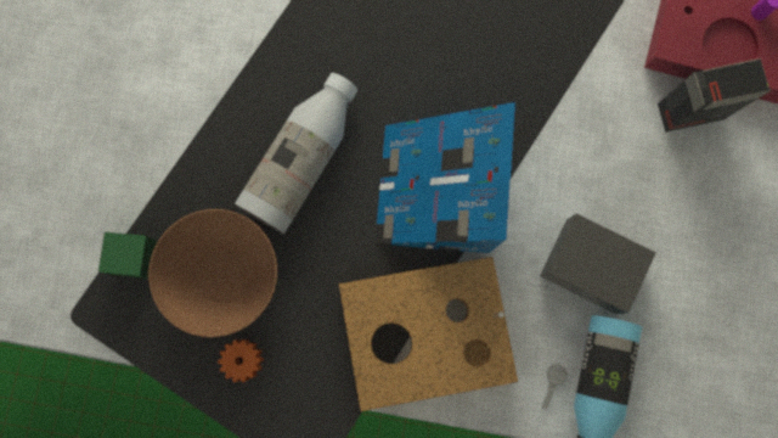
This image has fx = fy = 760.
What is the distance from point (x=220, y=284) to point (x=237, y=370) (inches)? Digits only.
3.4
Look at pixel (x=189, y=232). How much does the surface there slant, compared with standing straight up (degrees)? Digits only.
29
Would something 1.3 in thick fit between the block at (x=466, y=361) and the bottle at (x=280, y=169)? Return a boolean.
true
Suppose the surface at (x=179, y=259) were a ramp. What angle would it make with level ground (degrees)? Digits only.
51
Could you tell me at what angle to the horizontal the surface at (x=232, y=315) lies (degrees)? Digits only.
49
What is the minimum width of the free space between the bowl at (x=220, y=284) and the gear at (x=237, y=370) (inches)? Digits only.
0.5
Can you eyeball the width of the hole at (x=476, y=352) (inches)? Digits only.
1.0
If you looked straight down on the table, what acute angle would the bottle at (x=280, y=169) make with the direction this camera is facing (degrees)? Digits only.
30
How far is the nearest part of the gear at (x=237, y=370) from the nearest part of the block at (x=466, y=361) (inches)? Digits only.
3.3
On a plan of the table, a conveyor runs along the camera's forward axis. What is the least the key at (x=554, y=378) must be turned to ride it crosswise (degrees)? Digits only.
67
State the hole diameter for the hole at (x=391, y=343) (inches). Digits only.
1.5
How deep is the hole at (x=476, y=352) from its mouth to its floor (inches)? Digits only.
0.5
